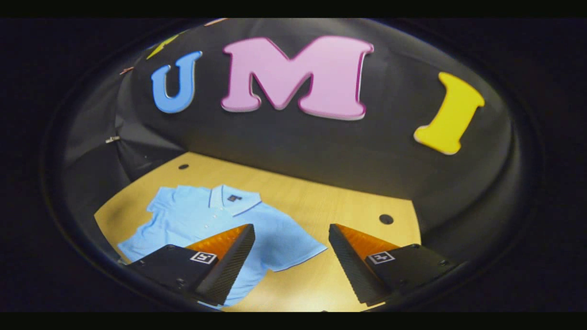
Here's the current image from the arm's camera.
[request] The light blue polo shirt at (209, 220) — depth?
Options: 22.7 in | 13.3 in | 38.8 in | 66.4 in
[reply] 13.3 in
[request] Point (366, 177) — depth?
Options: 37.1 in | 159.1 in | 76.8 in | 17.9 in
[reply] 17.9 in
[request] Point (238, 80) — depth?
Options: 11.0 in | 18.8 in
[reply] 11.0 in
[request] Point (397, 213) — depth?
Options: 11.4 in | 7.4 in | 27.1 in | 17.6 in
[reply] 17.6 in
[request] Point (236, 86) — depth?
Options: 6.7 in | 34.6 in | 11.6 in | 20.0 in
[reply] 11.6 in
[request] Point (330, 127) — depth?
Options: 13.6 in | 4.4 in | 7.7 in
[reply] 13.6 in
